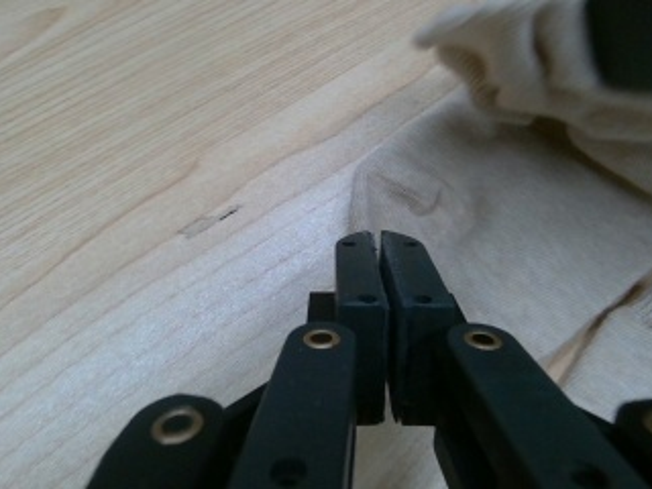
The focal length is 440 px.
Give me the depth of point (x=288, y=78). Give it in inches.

Estimated at 6.0 in.

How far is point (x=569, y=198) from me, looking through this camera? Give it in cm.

Roughly 12.1 cm.

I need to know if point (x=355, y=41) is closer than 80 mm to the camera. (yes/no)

No

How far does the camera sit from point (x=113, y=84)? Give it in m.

0.150 m or so.

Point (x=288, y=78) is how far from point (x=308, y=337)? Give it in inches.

I'd say 4.4 in.

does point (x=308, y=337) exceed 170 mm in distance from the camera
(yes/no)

No

